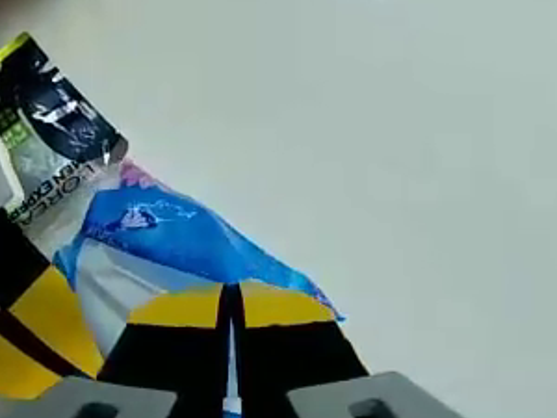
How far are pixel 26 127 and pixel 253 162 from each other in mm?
150

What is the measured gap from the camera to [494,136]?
0.796 ft

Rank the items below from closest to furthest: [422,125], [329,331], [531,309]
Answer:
[329,331]
[531,309]
[422,125]

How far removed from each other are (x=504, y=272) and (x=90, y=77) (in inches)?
11.70

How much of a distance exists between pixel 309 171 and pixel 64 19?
9.38 inches

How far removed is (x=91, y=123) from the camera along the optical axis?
0.720 ft

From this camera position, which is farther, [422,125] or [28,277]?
[422,125]

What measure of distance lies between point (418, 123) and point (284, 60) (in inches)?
4.00

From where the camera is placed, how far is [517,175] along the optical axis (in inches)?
9.09

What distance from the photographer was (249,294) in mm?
105

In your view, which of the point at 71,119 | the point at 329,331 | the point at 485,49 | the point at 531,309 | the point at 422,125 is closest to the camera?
the point at 329,331

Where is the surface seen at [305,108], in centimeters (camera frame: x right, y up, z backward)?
(1.7, 6.2, -24.0)

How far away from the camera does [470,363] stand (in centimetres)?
18.2

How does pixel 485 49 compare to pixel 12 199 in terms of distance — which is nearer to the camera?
pixel 12 199

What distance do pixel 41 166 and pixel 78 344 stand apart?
0.473ft

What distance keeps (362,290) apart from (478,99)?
6.59 inches

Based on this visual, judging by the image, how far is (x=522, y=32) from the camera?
298mm

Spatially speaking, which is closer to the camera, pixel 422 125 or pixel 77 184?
pixel 77 184

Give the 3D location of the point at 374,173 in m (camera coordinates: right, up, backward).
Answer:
(0.056, 0.019, -0.224)

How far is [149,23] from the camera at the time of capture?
0.866ft

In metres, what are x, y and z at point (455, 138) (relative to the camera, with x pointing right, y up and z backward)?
(0.119, 0.041, -0.240)

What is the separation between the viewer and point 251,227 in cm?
20.5

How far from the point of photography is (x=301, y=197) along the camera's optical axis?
215 millimetres
